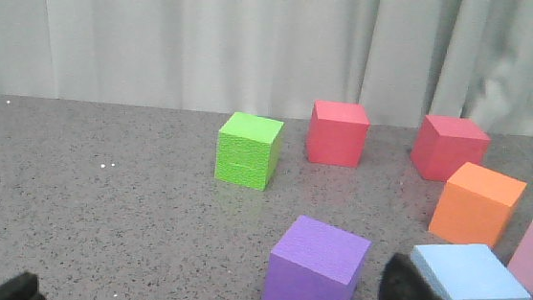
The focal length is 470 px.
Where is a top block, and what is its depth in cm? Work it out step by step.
Location: (449, 141)
Edges: (438, 180), (460, 119)
Apparent size = sqrt((460 - 438)^2 + (180 - 119)^2) = 65 px
Actual size ≈ 8.1 cm
Depth = focal length * actual size / apparent size = 470 * 8.1 / 65 = 58.6 cm
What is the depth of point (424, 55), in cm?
65.6
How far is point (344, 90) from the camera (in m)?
0.694
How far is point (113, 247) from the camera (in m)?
0.430
